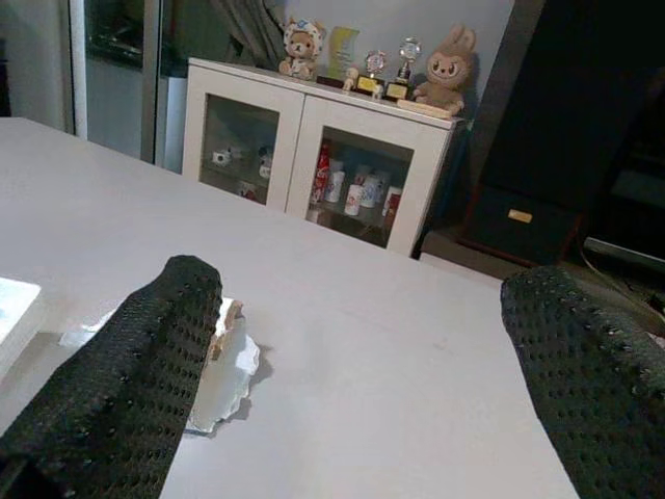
further back: point column 167, row 420 or point column 485, row 95 = Point column 485, row 95.
3D distance between point column 277, row 15 and point column 167, row 420 = 148.1 cm.
camera-to-point column 603, row 398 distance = 6.8 cm.
distant one of point column 579, row 349, point column 396, row 351 = Point column 396, row 351.
point column 277, row 15 depth (from camera) = 133.0 cm.
point column 337, row 215 camera depth = 117.3 cm.
straight-line distance point column 396, row 351 to point column 603, row 398 = 36.6 cm.
